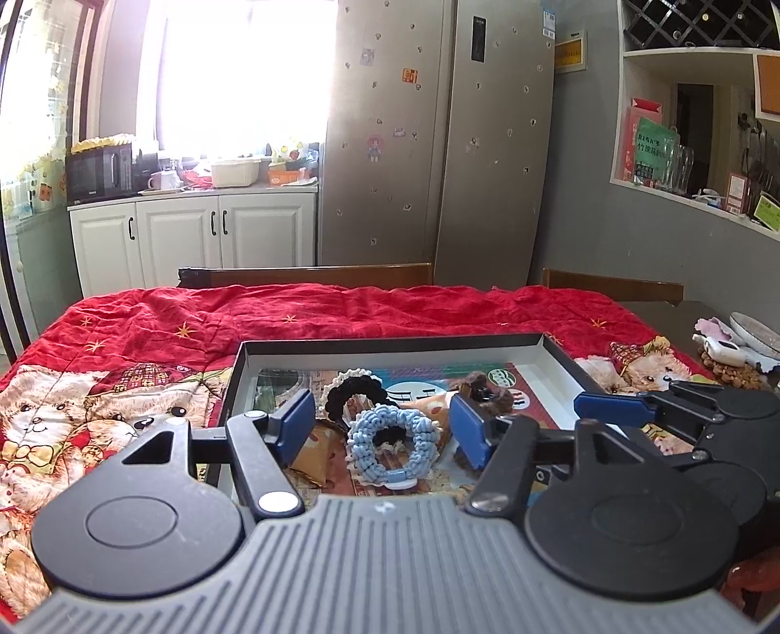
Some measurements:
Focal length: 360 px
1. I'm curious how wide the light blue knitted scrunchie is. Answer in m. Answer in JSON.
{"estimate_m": 0.060}
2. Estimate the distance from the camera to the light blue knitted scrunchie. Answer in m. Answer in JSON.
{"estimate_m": 0.248}
